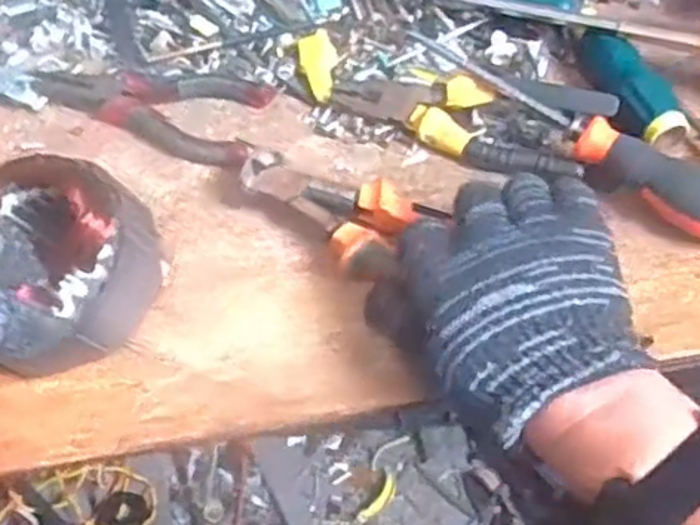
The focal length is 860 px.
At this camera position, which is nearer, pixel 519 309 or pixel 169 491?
pixel 519 309

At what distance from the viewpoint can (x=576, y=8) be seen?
21.09 inches

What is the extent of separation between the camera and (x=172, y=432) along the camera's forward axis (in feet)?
1.434

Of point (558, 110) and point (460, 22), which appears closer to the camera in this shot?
point (558, 110)

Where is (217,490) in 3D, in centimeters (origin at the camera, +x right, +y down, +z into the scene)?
(-18.4, 31.5, 118.5)

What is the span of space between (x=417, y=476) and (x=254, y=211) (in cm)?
75.8

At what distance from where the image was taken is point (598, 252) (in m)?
0.393

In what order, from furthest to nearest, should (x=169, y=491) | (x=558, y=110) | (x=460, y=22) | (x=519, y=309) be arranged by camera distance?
(x=169, y=491), (x=460, y=22), (x=558, y=110), (x=519, y=309)

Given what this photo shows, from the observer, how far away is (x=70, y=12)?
1.922 feet

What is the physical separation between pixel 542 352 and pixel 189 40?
32.5 centimetres

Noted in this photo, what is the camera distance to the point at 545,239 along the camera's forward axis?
0.393 meters

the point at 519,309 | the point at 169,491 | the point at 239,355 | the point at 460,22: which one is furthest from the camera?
the point at 169,491

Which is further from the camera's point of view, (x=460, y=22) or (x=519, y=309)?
(x=460, y=22)

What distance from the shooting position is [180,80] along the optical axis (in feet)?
1.767

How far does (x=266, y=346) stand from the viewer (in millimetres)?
459

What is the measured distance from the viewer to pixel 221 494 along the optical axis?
1.179m

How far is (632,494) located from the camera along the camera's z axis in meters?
0.336

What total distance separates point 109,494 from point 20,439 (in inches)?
30.35

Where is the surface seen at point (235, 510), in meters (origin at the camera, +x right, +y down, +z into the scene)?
(-0.157, 0.339, 1.169)

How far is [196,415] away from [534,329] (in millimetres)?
180

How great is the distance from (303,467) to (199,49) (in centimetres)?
75.3

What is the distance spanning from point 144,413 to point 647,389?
9.63 inches

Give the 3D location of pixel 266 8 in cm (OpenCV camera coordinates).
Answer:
(-5.6, -17.1, 57.8)
